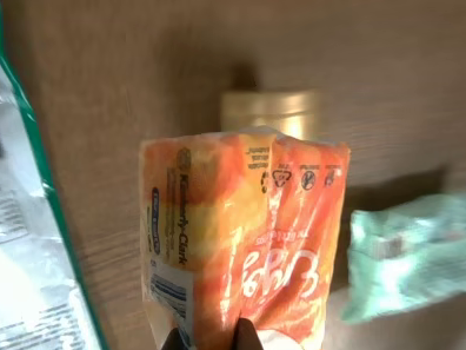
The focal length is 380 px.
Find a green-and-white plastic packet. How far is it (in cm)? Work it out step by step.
Location: (421, 253)
Edges: (414, 201), (436, 301)
Apparent size = √((436 - 414)² + (301 - 201)²) = 102 px
Real size ≈ 6.6 cm
Depth = focal length · real size / apparent size = 380 · 6.6 / 102 = 24.6 cm
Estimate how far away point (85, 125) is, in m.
0.20
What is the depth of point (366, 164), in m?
0.25
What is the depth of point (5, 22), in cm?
17.5
